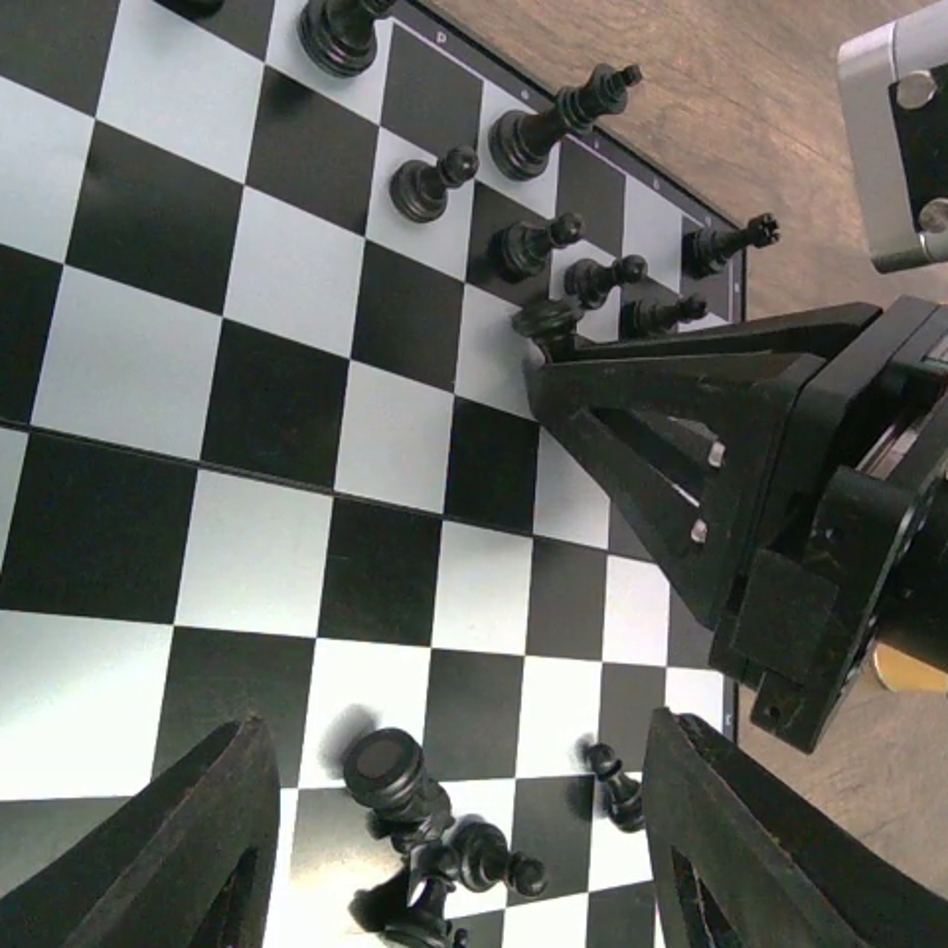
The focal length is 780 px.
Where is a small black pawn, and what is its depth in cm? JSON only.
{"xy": [708, 247], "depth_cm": 27.5}
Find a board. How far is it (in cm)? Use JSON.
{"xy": [184, 455], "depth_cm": 15.6}
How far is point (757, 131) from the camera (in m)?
0.355
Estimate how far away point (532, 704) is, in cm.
20.8
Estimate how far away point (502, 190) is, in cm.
22.1
